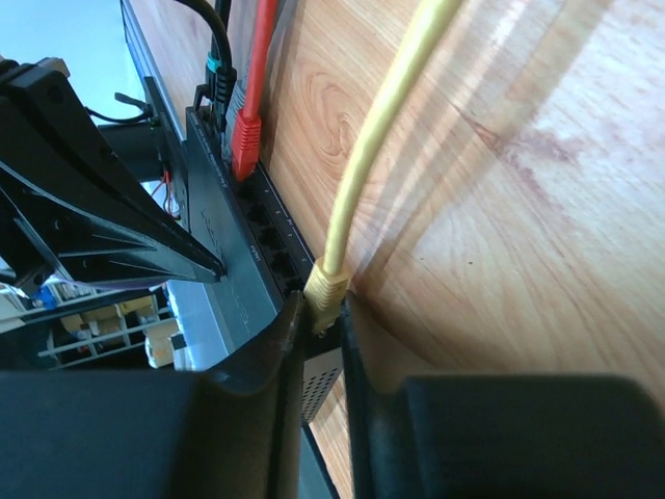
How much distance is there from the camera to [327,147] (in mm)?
141

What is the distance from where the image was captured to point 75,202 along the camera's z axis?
0.177 metres

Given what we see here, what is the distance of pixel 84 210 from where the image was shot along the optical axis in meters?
0.180

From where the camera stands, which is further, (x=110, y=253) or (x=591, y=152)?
(x=110, y=253)

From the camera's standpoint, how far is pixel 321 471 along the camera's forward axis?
0.223 meters

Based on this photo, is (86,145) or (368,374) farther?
(86,145)

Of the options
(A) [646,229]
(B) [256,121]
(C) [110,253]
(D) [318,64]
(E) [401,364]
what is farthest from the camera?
(C) [110,253]

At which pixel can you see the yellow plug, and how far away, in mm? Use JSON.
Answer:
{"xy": [324, 290], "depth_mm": 127}

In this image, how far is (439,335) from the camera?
109 mm

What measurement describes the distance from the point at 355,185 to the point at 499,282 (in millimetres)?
40

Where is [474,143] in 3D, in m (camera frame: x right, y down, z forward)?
(0.031, -0.022, 0.085)

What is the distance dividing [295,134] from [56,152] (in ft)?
0.350

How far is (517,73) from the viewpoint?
0.240ft

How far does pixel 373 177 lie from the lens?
0.120m

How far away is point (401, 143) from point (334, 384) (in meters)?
0.120

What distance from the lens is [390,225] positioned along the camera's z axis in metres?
0.119

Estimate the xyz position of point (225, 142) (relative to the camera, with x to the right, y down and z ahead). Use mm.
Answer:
(-49, -51, 194)

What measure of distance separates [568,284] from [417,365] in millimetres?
32
